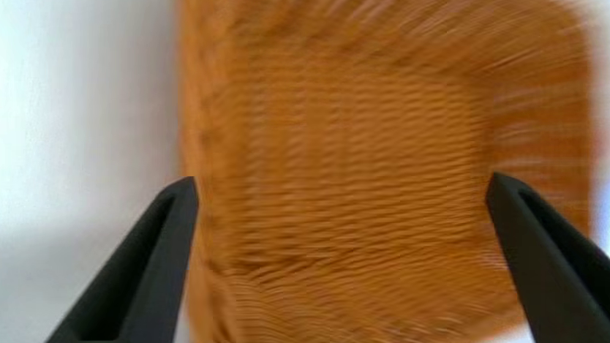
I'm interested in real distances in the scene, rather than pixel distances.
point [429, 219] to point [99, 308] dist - 278 mm
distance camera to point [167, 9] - 242 mm
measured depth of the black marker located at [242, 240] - no black marker visible
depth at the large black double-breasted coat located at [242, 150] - not in view
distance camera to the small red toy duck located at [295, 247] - no small red toy duck in this image
